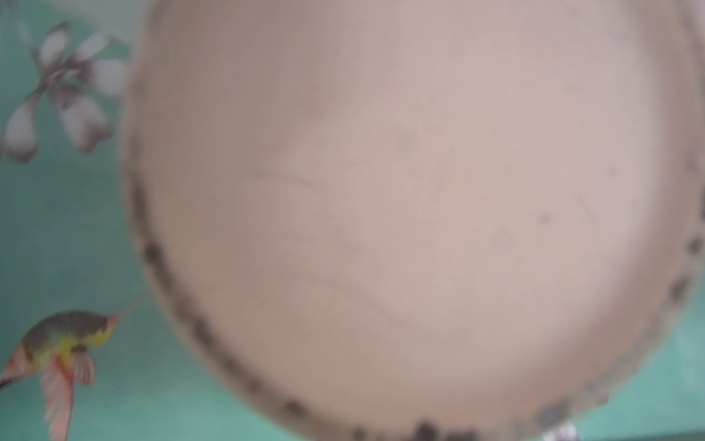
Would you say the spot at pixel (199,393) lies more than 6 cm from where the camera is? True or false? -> True.
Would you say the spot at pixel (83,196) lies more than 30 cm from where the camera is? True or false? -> False.
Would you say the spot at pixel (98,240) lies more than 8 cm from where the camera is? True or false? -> True.
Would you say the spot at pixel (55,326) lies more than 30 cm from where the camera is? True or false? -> False.
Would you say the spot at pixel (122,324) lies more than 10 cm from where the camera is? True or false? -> True.
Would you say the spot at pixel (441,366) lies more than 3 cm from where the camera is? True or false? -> True.
